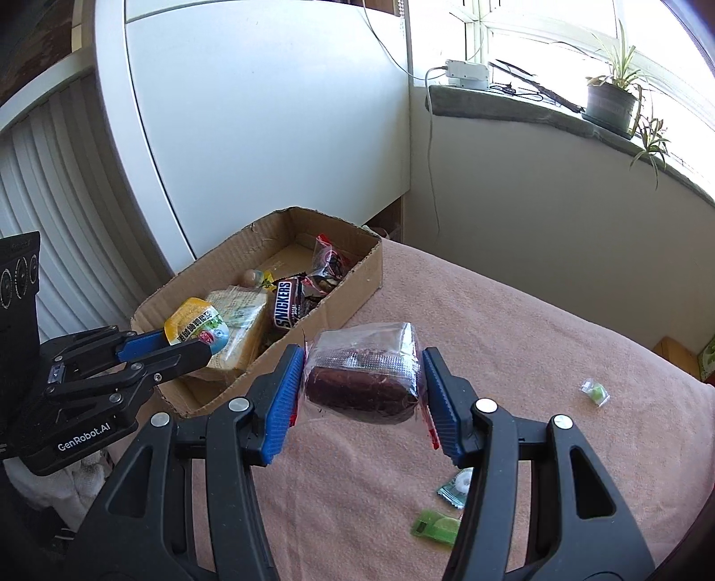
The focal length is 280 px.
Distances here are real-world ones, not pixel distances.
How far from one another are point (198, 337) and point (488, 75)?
0.81 m

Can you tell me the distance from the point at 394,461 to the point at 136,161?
0.39 m

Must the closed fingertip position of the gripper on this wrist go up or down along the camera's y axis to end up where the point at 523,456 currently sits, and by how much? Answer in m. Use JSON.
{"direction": "down", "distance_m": 0.018}

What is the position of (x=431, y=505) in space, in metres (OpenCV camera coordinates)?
(0.054, 0.166, 0.147)

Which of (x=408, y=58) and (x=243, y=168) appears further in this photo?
(x=408, y=58)

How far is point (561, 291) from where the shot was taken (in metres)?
0.60

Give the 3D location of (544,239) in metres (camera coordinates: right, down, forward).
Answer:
(0.469, -0.104, 0.573)

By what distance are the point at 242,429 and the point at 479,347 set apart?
0.780 feet

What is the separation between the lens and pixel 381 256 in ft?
0.95

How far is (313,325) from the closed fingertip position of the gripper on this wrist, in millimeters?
107

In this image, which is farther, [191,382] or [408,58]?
[408,58]

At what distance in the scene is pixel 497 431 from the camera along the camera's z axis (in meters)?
0.06

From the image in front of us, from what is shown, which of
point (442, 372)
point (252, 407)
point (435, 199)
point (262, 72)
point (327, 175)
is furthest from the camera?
point (435, 199)

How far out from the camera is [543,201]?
0.53m

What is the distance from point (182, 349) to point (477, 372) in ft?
0.78

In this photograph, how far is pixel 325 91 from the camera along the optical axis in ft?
1.31

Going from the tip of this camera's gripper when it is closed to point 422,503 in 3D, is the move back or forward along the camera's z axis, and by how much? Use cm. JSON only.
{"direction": "forward", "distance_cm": 2.0}

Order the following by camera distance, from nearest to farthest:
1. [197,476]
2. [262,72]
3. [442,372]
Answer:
1. [442,372]
2. [197,476]
3. [262,72]

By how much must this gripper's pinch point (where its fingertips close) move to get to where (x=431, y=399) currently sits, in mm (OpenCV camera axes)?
(26, 8, -36)

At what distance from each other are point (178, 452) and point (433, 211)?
794 millimetres

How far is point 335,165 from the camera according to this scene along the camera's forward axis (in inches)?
19.91

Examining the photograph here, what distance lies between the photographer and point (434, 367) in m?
0.10

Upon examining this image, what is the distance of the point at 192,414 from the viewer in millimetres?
150

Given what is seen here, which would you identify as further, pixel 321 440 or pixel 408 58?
pixel 408 58

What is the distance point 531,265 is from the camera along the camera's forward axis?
0.63 meters

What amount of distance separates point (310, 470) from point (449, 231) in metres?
0.71

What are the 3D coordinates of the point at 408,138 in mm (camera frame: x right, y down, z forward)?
(138, -390, 674)
